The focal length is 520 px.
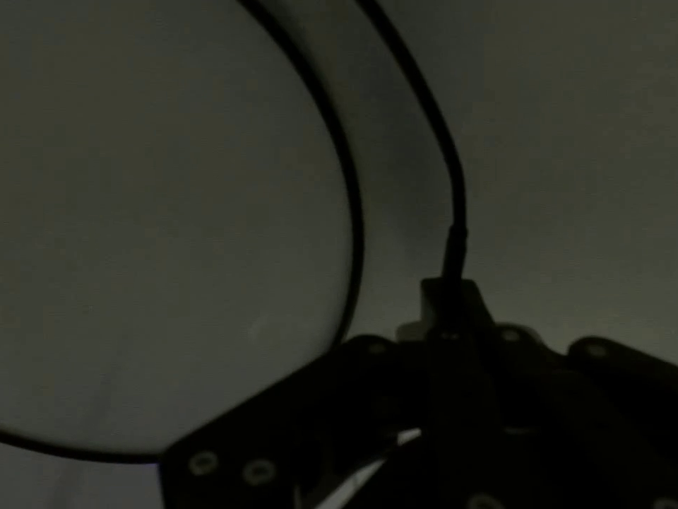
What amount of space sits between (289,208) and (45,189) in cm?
7.3

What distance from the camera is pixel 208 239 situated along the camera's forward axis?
0.173 metres

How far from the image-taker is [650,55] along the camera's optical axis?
0.140 meters

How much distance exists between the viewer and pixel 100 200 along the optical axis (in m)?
0.164

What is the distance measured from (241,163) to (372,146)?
0.132ft

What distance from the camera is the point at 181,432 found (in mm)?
228

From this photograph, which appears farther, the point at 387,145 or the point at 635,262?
the point at 635,262

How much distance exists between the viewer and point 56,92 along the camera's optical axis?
14.6cm

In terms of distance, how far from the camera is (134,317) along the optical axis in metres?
0.189

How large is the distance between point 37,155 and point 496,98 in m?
0.134

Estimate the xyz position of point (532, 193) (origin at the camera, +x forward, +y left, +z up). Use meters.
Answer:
(0.164, -0.062, 0.020)

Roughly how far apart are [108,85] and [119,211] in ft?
0.129

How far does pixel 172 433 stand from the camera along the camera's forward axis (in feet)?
0.750

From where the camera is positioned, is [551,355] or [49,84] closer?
[551,355]

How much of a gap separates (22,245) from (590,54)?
0.595 ft

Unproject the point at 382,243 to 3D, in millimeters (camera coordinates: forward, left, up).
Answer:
(176, -15, 4)

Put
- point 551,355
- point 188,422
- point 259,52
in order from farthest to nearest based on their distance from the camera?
point 188,422 > point 259,52 > point 551,355

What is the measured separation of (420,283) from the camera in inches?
7.26

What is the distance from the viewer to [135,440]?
22.8cm

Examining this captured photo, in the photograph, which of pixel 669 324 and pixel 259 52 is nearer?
pixel 259 52

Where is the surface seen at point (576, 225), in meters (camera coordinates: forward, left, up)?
(0.170, -0.080, 0.010)

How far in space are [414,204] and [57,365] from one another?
147 millimetres

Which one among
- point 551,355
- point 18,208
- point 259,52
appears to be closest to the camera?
point 551,355
